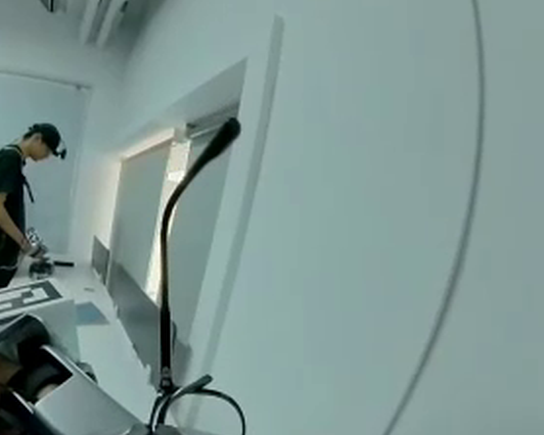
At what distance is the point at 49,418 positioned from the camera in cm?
8.0

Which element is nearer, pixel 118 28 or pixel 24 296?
pixel 24 296

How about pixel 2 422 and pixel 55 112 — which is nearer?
pixel 2 422

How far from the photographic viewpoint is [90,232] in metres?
2.47

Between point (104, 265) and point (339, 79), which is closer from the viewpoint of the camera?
point (339, 79)

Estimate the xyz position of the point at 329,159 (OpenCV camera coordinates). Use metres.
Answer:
(0.112, -0.111, 0.614)

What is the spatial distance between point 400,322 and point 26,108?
3169 millimetres

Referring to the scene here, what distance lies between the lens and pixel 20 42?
2.05 meters

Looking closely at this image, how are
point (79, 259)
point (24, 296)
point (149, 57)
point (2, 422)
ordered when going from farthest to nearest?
point (79, 259)
point (149, 57)
point (24, 296)
point (2, 422)

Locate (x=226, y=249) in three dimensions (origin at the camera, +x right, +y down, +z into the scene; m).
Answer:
(-0.115, 0.081, 0.767)

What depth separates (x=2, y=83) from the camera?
198.0cm

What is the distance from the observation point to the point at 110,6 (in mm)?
1970

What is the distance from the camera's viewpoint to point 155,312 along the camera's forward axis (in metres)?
0.84

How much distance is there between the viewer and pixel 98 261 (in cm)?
188.1

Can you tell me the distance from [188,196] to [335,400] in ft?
3.75

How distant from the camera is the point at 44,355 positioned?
11.1 centimetres

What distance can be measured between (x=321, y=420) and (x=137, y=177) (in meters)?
2.06

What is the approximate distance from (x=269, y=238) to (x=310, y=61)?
0.41 m

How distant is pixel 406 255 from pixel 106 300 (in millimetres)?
1462

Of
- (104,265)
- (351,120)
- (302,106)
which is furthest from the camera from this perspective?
(104,265)

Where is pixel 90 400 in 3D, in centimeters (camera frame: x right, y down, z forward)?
(-7.3, 7.9, 9.5)

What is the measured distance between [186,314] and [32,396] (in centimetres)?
113.3

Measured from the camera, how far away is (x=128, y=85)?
2.37 metres
